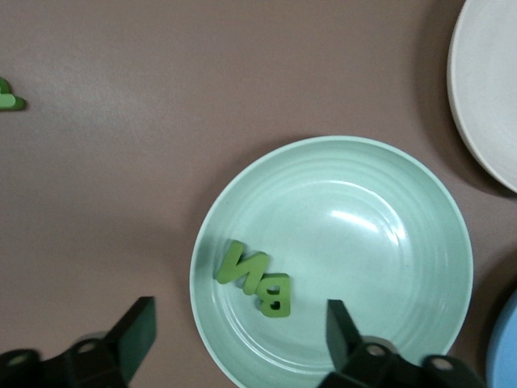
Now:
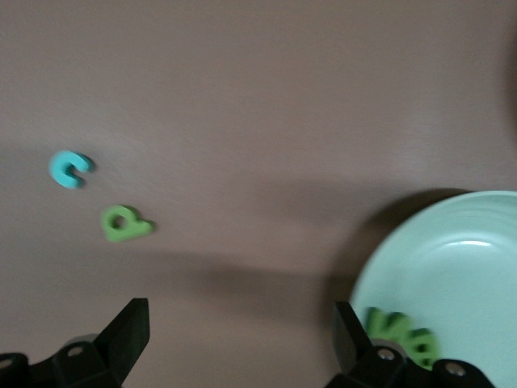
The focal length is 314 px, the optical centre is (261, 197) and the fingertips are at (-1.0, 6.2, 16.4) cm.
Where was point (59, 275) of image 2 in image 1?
out of view
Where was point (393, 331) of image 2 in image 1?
[244, 263]
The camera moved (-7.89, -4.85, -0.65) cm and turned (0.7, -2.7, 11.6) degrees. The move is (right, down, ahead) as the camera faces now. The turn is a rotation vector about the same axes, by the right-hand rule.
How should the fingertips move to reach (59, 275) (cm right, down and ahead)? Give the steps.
Match in image 1: out of view, so can't triangulate
Depth ≈ 22.9 cm
Right of the camera ≈ -14.9 cm
Down from the camera ≈ 5.7 cm
From the fingertips = (right, down, depth) - fingertips = (-14.9, 5.7, 22.9) - (-1.0, 6.2, 16.4) = (-13.9, -0.5, 6.5) cm
If I closed now, would that point be between the fingertips? no
